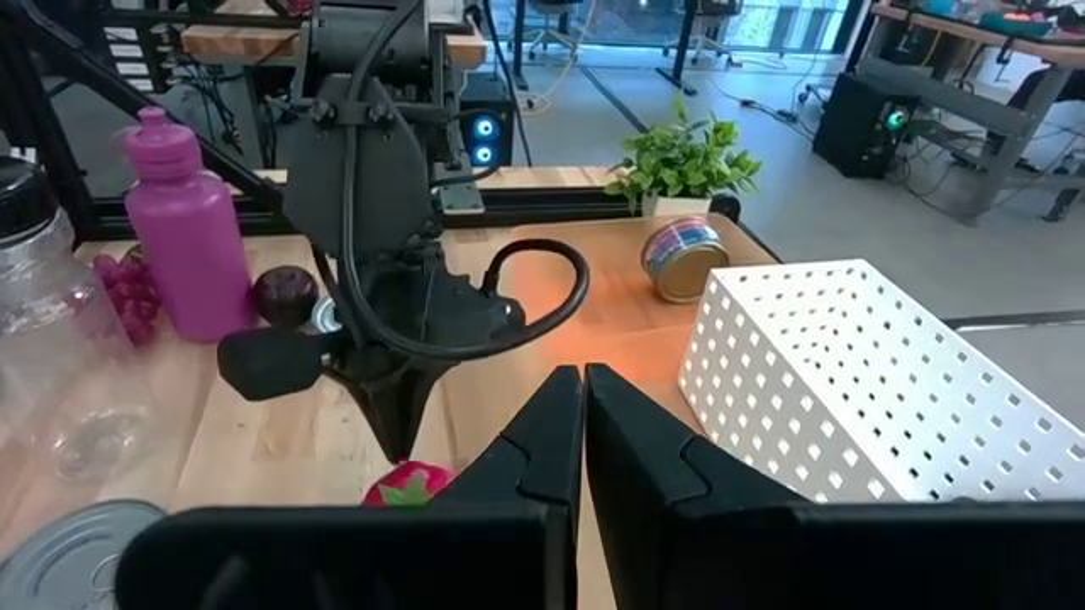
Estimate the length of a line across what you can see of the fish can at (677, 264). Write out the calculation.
Real size ≈ 7.9 cm
Opposite edges: (651, 282), (717, 238)
Size in pixels = √((717 - 651)² + (282 - 238)²) = 79 px
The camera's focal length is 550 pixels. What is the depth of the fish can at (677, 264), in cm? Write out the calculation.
Depth = focal length · real size / size in pixels = 550 · 7.9 / 79 = 55.0 cm
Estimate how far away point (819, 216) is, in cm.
271.1
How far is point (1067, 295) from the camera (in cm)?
226.2
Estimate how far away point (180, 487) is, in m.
0.371
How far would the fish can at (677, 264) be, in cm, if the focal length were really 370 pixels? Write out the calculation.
Depth = focal length · real size / size in pixels = 370 · 7.9 / 79 = 37.0 cm
